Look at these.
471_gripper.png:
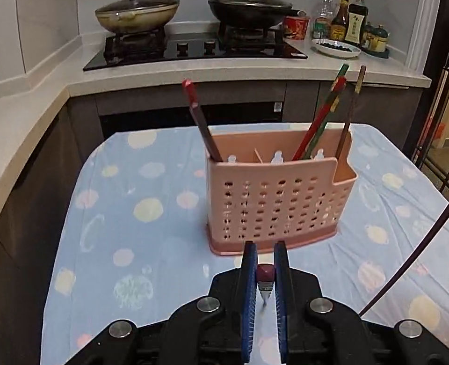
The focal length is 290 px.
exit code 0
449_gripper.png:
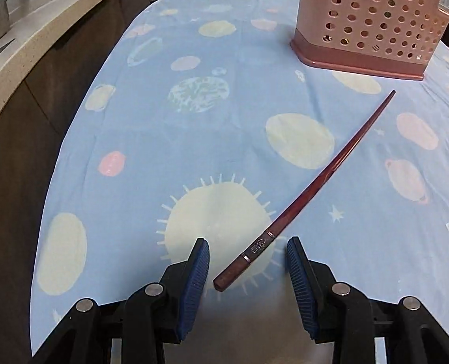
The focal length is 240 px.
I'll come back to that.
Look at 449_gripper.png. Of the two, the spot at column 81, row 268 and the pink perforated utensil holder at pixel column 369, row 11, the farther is the pink perforated utensil holder at pixel column 369, row 11.
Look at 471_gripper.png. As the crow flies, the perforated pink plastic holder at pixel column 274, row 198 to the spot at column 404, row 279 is 224 mm.
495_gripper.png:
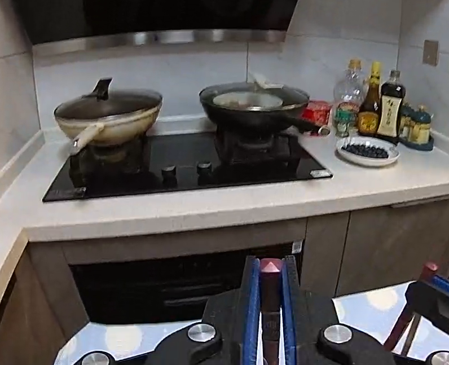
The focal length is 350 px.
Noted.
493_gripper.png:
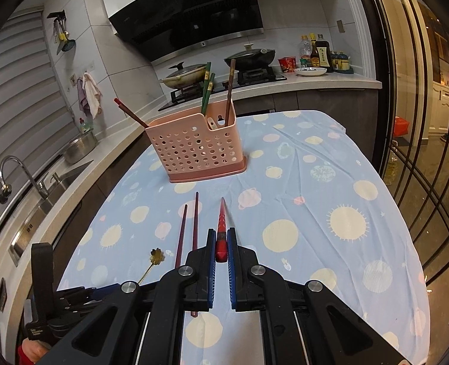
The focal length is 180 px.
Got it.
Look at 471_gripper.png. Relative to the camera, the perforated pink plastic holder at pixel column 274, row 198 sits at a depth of 314 mm.
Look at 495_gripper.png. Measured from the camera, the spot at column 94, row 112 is 860 mm away.
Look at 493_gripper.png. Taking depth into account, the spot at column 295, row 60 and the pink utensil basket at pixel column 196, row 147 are 1259 mm apart.
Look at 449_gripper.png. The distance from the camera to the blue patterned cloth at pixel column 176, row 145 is 162 mm.
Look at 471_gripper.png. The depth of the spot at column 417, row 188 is 474 mm.
